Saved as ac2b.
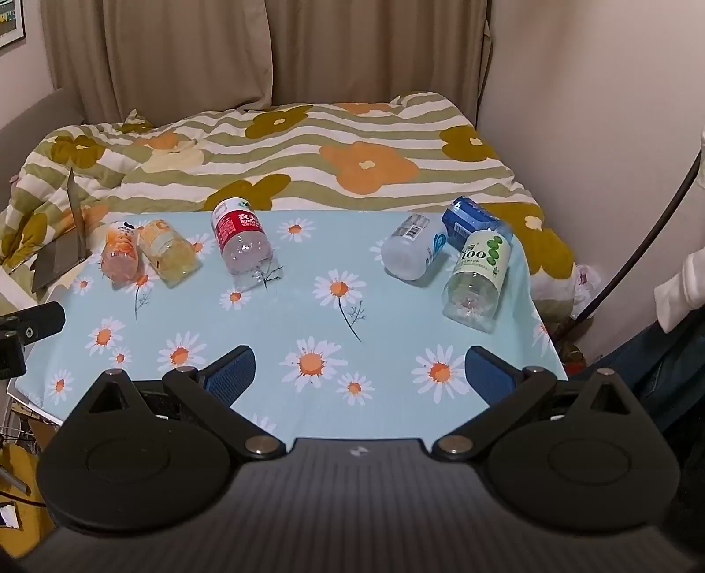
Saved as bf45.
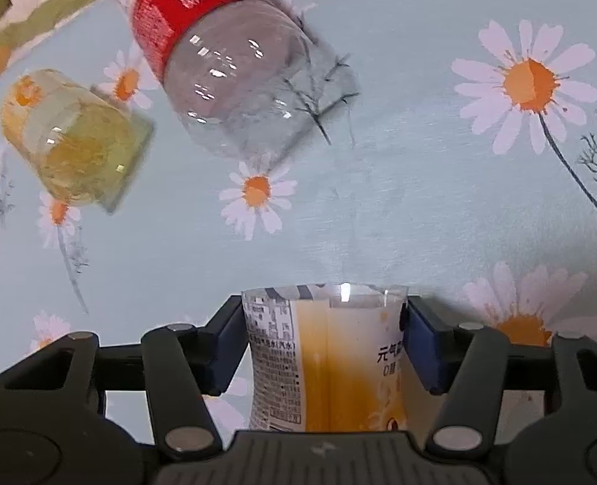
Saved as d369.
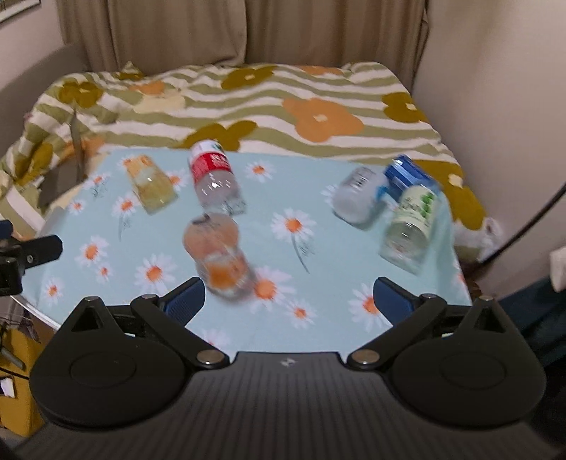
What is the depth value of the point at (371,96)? I'd say 39.1 inches.
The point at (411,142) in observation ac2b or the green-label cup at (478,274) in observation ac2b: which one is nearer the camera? The nearer one is the green-label cup at (478,274) in observation ac2b.
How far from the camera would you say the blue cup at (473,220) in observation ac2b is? Depth: 15.7 inches.
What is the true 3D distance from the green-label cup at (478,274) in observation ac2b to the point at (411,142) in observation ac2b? Roughly 32.4 inches.
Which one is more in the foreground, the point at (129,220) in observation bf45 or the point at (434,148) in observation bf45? Should be the point at (434,148) in observation bf45.
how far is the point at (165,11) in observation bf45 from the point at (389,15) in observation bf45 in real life approx 3.8 inches
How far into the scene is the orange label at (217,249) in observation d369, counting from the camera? Its depth is about 9.7 inches.
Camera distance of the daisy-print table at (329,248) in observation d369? The depth is 13.7 inches.
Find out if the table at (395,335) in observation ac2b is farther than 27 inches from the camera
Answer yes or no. no
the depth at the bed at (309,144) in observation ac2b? 36.5 inches or so.
